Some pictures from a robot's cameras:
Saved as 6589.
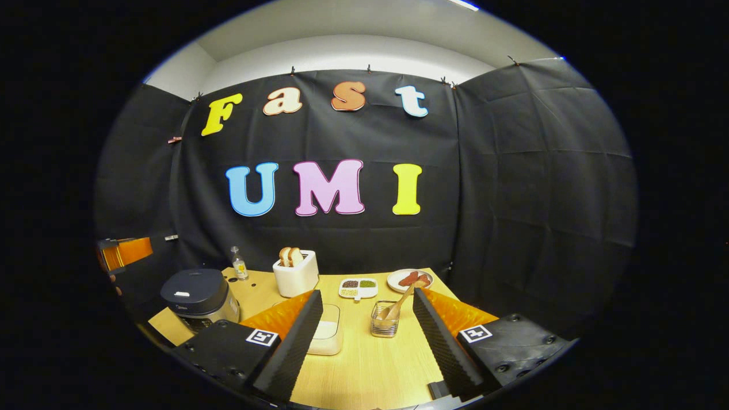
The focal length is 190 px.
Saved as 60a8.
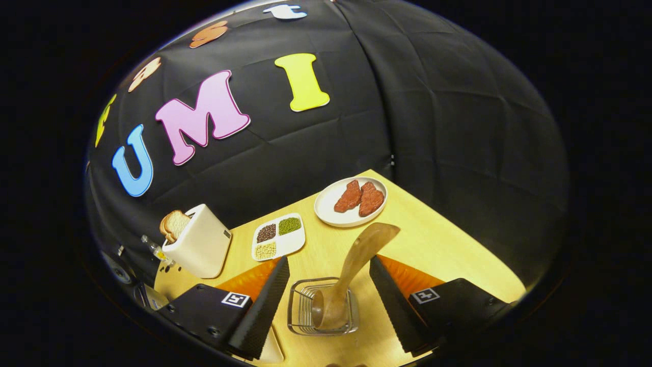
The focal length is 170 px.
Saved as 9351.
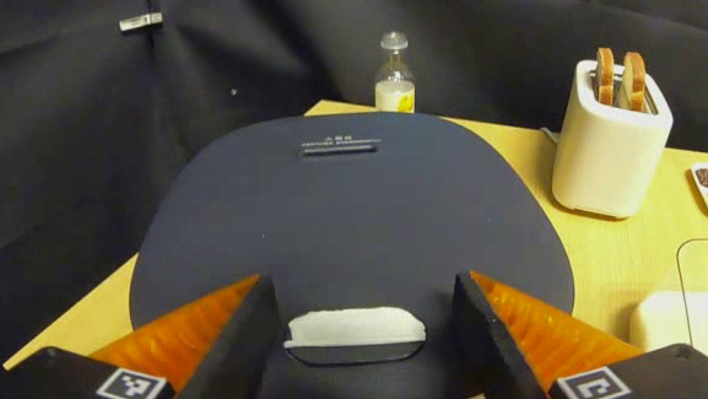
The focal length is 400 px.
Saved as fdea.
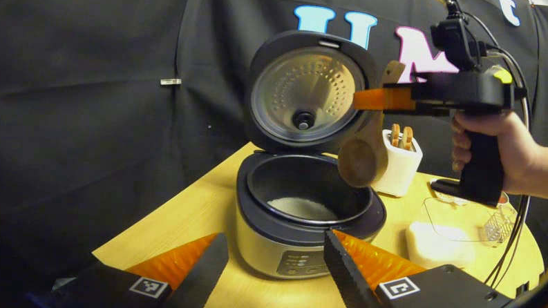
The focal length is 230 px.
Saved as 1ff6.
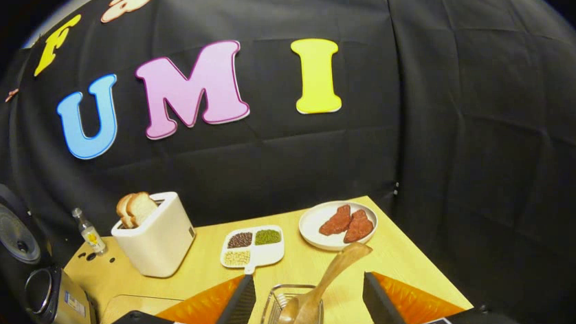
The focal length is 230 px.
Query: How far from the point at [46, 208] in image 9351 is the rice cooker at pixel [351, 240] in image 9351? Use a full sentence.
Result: The 3D distance between the rice cooker at pixel [351, 240] in image 9351 and the point at [46, 208] in image 9351 comes to 750 mm.
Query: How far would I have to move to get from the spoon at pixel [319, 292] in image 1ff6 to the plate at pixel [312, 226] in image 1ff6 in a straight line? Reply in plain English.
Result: Straight-line distance, the spoon at pixel [319, 292] in image 1ff6 to the plate at pixel [312, 226] in image 1ff6: 323 mm.
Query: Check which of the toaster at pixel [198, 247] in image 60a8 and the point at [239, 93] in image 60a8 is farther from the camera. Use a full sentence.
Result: Of the pair the toaster at pixel [198, 247] in image 60a8 and the point at [239, 93] in image 60a8, the one farther out is the point at [239, 93] in image 60a8.
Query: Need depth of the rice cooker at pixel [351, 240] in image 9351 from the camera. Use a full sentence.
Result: The z-distance from the camera to the rice cooker at pixel [351, 240] in image 9351 is 185 mm.
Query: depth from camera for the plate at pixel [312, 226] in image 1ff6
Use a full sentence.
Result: The plate at pixel [312, 226] in image 1ff6 appears at a camera distance of 545 mm.
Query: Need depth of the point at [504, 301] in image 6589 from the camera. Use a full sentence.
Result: The camera is separated from the point at [504, 301] in image 6589 by 652 mm.
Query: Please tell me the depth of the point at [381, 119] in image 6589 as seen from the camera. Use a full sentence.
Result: In camera coordinates, the point at [381, 119] in image 6589 has a depth of 994 mm.
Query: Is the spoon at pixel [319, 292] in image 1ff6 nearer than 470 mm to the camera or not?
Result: Yes.
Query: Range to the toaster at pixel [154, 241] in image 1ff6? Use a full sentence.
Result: In camera coordinates, the toaster at pixel [154, 241] in image 1ff6 has a depth of 388 mm.
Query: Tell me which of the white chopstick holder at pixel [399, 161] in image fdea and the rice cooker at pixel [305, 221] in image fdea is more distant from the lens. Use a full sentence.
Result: Between the white chopstick holder at pixel [399, 161] in image fdea and the rice cooker at pixel [305, 221] in image fdea, the object deeper in the scene is the white chopstick holder.
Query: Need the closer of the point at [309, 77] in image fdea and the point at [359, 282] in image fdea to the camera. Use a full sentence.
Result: Looking at the point at [309, 77] in image fdea and the point at [359, 282] in image fdea, the camera sits closer to the point at [359, 282] in image fdea.
